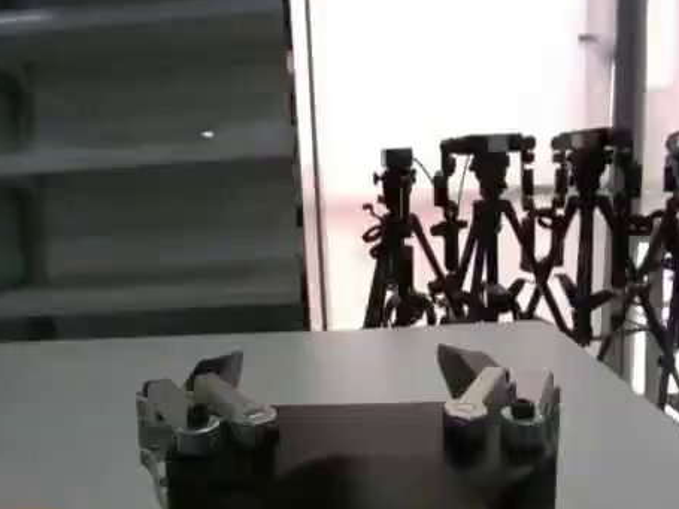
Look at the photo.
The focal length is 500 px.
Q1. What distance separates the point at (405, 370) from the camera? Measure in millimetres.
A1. 542

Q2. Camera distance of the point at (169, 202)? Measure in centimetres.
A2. 155.6

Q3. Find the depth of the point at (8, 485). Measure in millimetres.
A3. 372

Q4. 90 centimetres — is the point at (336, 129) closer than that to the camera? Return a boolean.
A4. False

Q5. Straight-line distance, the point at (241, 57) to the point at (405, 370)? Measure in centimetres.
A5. 127.4

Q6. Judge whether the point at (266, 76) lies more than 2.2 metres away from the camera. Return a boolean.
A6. False

